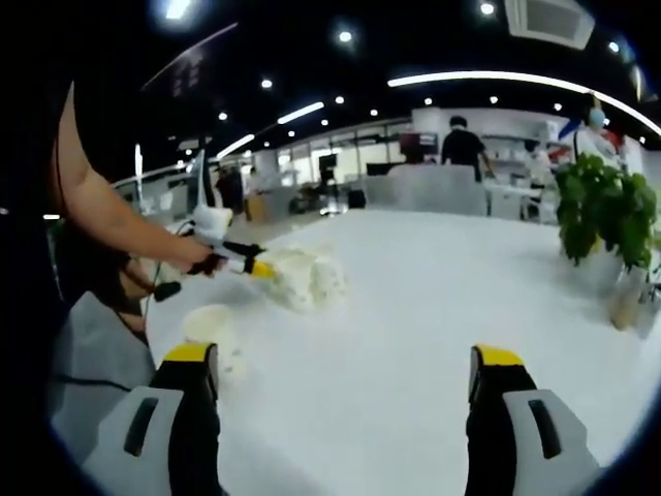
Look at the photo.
Query: distance camera the point at [423, 278]
No need to be exact.
Result: The photo places the point at [423, 278] at a depth of 44 cm.
Query: I need to know which of the point at [323, 272] and the point at [249, 179] is farther from the camera.
Result: When the point at [323, 272] and the point at [249, 179] are compared by camera distance, the farther is the point at [249, 179].
Query: depth check: the point at [522, 192] vs the point at [384, 249], which is farther
Result: From the camera's viewpoint, the farther of the point at [522, 192] and the point at [384, 249] is the point at [522, 192].
Query: camera to the point at [482, 284] distance pls
No need to be exact.
Result: In camera coordinates, the point at [482, 284] has a depth of 38 cm.
Query: In this picture, how far from the camera is the point at [465, 114]? No need to be exact.
Result: From the viewpoint of this photo, the point at [465, 114] is 350 cm away.
Query: Could you tell me how far apart the point at [249, 179] and the point at [423, 278] really are? No need to be exact.
Result: From the point at [249, 179] to the point at [423, 278] it is 567 cm.
Query: How far is the point at [384, 249] located from the point at [323, 272]? No need to be exact.
Result: A straight line from the point at [384, 249] to the point at [323, 272] would be 31 cm long.
